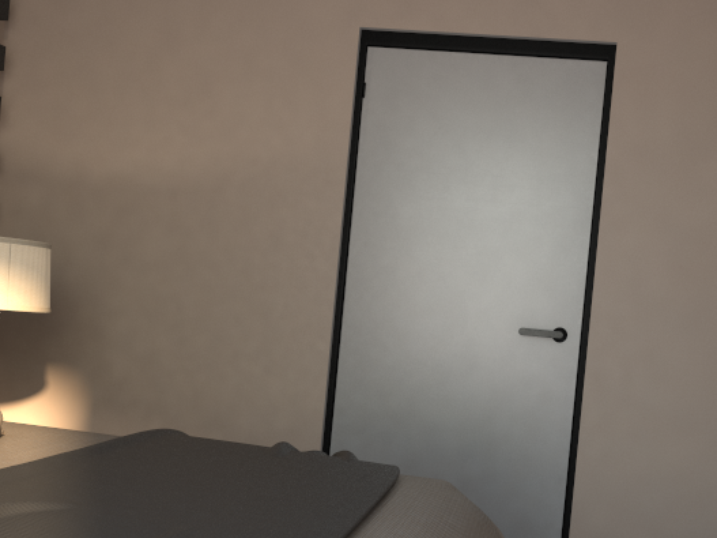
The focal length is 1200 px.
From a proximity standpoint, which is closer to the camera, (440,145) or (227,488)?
(227,488)

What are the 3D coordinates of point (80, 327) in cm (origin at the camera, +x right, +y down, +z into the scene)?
(-113, 24, 490)

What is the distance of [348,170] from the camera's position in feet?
15.7

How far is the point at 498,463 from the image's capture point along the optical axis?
464cm

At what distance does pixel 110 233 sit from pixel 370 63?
1.25m

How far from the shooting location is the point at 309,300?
474cm

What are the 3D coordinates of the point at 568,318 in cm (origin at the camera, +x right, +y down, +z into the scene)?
(81, 19, 462)

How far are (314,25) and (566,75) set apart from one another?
1.01 meters

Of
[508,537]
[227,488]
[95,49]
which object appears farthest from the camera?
[95,49]

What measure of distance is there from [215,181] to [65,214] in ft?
2.11

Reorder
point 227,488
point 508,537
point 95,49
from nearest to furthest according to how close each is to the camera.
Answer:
point 227,488
point 508,537
point 95,49

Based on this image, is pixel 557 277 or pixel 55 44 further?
pixel 55 44

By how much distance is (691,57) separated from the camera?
179 inches

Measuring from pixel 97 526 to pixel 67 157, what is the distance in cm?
342

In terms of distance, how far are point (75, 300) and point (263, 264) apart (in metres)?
0.80

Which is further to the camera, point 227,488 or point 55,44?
point 55,44

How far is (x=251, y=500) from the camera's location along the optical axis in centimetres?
207

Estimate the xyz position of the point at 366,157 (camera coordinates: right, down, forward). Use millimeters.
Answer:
(34, -441, 4789)

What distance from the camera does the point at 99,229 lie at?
491 cm

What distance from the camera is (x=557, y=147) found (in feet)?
15.3

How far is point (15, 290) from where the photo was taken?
3.79 m

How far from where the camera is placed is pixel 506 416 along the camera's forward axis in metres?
4.64

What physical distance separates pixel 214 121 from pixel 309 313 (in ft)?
2.83
